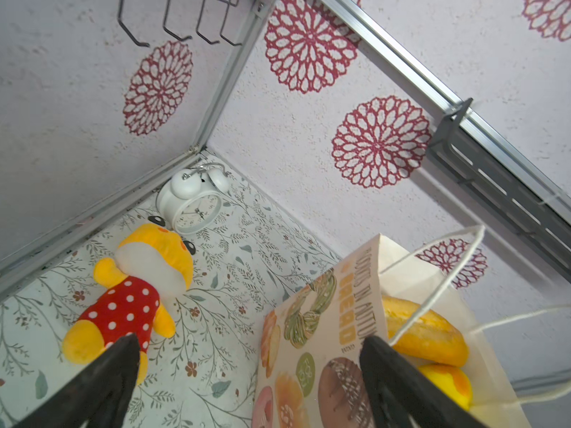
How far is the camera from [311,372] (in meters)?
0.259

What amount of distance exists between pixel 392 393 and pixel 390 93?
0.595 m

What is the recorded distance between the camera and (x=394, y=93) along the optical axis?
1.846ft

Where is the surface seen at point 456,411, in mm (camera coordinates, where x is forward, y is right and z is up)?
(68, 42, -46)

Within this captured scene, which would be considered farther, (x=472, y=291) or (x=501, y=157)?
(x=472, y=291)

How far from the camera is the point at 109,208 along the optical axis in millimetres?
407

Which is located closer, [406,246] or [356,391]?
[356,391]

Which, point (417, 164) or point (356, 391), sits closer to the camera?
point (356, 391)

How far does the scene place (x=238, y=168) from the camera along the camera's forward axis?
0.723 m

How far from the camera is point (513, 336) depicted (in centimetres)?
80.0

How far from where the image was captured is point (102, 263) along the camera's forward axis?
0.262 m

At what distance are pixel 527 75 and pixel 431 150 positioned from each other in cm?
19.7

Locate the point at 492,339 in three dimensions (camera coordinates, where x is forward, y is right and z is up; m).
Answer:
(0.821, 0.603, -0.347)

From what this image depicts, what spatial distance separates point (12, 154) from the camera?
22.0 centimetres

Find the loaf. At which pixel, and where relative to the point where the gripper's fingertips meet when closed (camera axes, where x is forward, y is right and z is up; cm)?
(424, 334), offset (19.3, 16.1, -7.1)

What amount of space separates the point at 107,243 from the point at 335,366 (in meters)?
0.356

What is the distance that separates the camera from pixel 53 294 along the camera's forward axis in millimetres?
267

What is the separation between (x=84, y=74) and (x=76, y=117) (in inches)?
2.16
